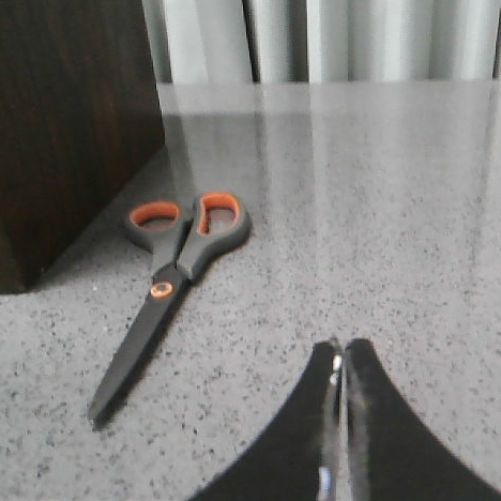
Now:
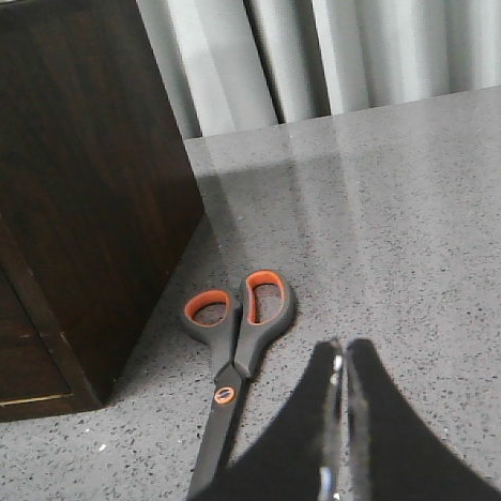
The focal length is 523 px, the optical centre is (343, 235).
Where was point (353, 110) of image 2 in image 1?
[331, 80]
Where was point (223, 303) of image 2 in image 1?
[172, 217]
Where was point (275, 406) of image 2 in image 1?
[214, 308]
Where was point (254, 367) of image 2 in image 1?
[197, 273]
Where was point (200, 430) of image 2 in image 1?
[130, 321]
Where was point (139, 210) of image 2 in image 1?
[95, 110]
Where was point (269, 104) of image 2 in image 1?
[246, 63]
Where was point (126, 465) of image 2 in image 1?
[42, 344]
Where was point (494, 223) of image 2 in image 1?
[459, 183]
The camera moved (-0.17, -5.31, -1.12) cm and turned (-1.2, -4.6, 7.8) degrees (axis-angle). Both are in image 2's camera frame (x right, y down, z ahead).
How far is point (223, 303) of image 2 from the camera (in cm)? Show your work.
Same point in image 1: (172, 217)
Lens distortion: small
With the camera's turn undone = (172, 217) rotated by (1.2, 4.6, -7.8) degrees = (216, 227)
Shift in y = 227 - 303 = -76 px
Pixels from centre = 227 - 235 = -8 px
Depth = (focal length · move down - pixels from centre · move ahead) / shift = (523 · (-5.31) - (-8) · (-1.12)) / (-76) = (-2777.13 - 8.96) / (-76) = -2786.09 / (-76) = 36.7 cm
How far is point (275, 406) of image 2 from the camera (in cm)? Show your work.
Same point in image 1: (214, 308)
Lens distortion: small
With the camera's turn undone = (214, 308) rotated by (1.2, 4.6, -7.8) degrees = (268, 310)
Shift in y = 310 - 406 = -96 px
Pixels from centre = 310 - 235 = 75 px
Depth = (focal length · move down - pixels from centre · move ahead) / shift = (523 · (-5.31) - 75 · (-1.12)) / (-96) = (-2777.13 - (-84)) / (-96) = -2693.13 / (-96) = 28.1 cm
